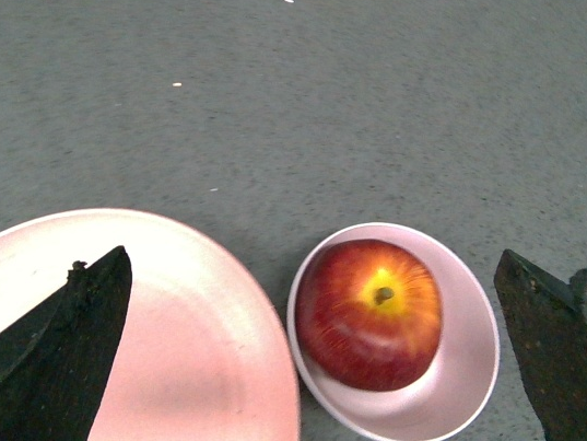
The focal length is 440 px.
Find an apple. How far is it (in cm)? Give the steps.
Location: (368, 314)
Endpoints: (368, 240), (368, 390)
Size in pixels = 390 - 240 = 150 px
True size ~ 7.7 cm
Distance = focal length * true size / size in pixels = 440 * 7.7 / 150 = 22.6 cm
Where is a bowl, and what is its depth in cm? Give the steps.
Location: (436, 407)
Endpoints: (288, 331), (497, 331)
Size in pixels = 497 - 288 = 209 px
True size ~ 12.2 cm
Distance = focal length * true size / size in pixels = 440 * 12.2 / 209 = 25.7 cm
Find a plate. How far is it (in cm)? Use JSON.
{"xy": [202, 370], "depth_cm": 25.4}
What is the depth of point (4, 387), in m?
0.061
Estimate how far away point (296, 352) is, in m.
0.234
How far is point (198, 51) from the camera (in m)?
0.403
